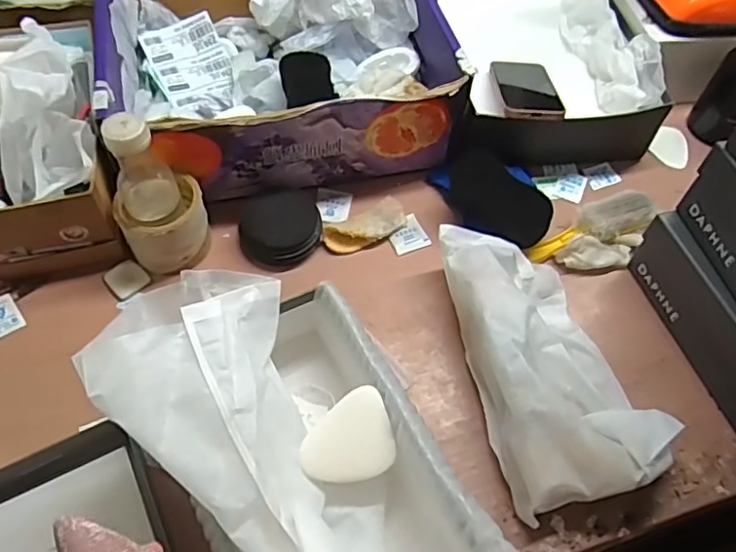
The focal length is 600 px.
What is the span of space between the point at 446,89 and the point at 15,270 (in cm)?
50.4

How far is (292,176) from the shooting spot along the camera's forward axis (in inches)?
28.54

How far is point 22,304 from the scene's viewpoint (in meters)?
0.647

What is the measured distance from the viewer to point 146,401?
0.434 metres

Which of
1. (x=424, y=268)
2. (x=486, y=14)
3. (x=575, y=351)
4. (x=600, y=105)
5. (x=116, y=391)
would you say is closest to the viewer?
(x=116, y=391)

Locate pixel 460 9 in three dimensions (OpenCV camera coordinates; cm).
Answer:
(13.2, -38.1, 84.3)

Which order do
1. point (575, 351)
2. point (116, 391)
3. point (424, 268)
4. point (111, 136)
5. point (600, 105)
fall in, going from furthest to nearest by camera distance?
point (600, 105) > point (424, 268) > point (575, 351) > point (111, 136) > point (116, 391)

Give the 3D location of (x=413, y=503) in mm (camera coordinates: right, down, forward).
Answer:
(39, 193, 519)

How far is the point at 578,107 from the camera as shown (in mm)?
779

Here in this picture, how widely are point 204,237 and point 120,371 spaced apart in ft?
0.869

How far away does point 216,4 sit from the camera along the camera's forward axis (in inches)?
32.23

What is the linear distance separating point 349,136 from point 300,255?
14.7 cm

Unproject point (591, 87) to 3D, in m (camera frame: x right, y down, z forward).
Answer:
(0.295, -0.249, 0.780)

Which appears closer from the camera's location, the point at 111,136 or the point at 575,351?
the point at 111,136

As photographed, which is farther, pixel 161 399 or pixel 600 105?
pixel 600 105

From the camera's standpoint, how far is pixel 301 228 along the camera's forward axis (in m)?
0.676

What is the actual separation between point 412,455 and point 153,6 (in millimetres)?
666

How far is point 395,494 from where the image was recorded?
0.528 m

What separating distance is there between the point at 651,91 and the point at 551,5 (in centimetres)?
19.6

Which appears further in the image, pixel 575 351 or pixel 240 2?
pixel 240 2

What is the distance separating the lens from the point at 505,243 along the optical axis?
651mm

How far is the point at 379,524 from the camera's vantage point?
0.515 m

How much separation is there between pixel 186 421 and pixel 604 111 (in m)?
0.626
